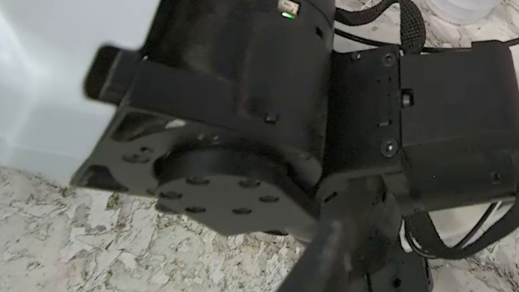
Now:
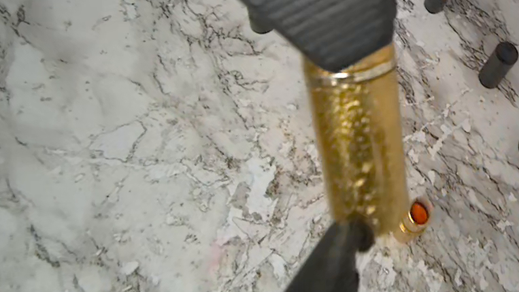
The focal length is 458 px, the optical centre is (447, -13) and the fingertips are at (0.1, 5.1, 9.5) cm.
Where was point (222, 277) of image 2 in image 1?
[72, 286]
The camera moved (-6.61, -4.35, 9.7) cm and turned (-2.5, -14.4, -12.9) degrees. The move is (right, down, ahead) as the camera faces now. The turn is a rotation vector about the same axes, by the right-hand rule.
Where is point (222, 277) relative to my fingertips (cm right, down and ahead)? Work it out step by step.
Same point in image 1: (72, 286)
Lens distortion: small
With the camera's turn undone = (72, 286) rotated by (2.5, 14.4, 12.9) degrees = (197, 152)
Parallax in y = 152 − 277 = -125 px
Pixels from centre = 152 − (-13) = 165 px
Depth = (focal length × move down − pixels from centre × move ahead) / parallax = (458 × (-4.35) − 165 × 9.7) / (-125) = (-1992.3 − 1600.5) / (-125) = -3592.8 / (-125) = 28.7 cm
Right of the camera ≈ -14.2 cm
Down from the camera ≈ 17.0 cm
Offset = (right, down, depth) − fingertips = (-14.2, 17.0, 28.7) − (0.1, 5.1, 9.5) = (-14.3, 11.9, 19.2) cm
Would the fingertips close on that exact spot? no
